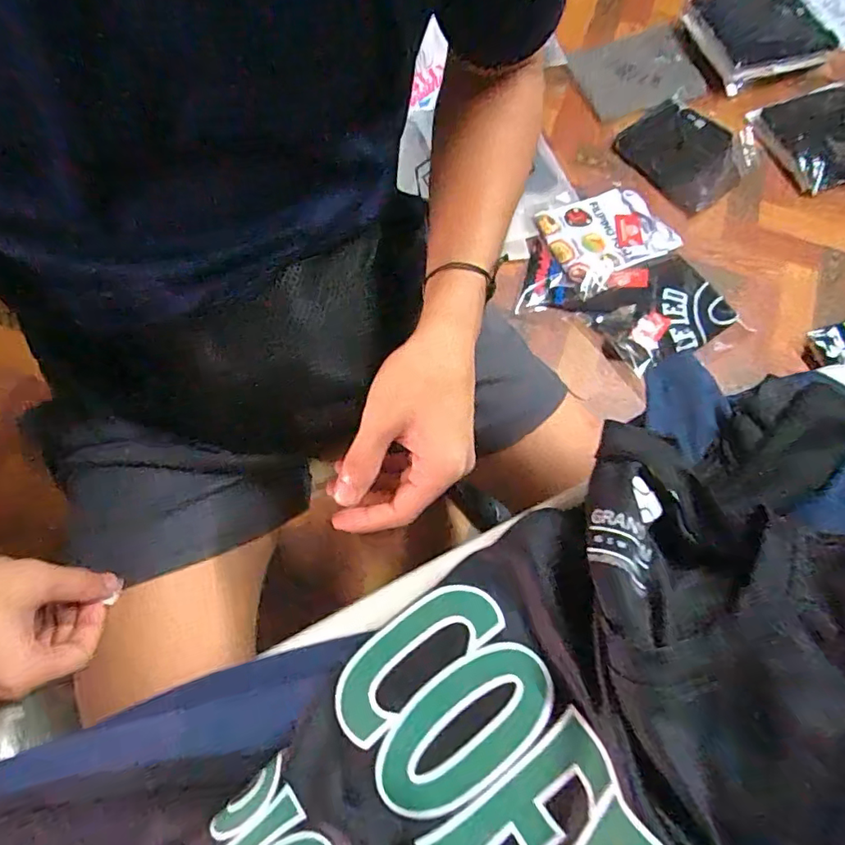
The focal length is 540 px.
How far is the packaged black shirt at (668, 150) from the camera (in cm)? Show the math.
Edges: (641, 116), (728, 191)
True size ≈ 25.7 cm
Size in the image = sqrt((728 - 641)^2 + (191 - 116)^2) = 115 px
Distance from the camera = focal length * true size / size in the image = 540 * 25.7 / 115 = 120.7 cm
